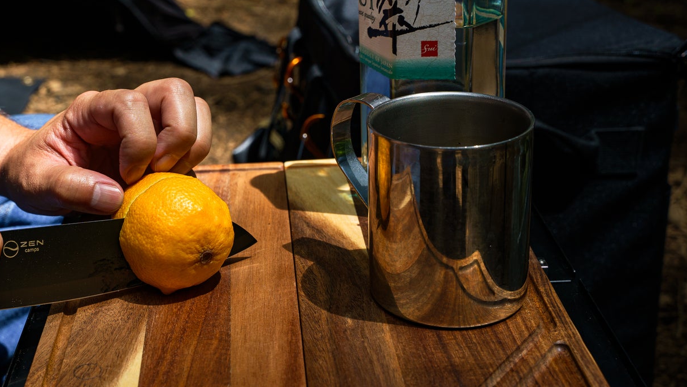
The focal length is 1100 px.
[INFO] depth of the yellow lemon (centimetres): 55.1
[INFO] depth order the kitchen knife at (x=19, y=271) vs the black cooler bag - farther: black cooler bag
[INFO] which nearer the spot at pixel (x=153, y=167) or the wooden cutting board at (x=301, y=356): wooden cutting board at (x=301, y=356)
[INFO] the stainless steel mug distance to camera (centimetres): 50.7
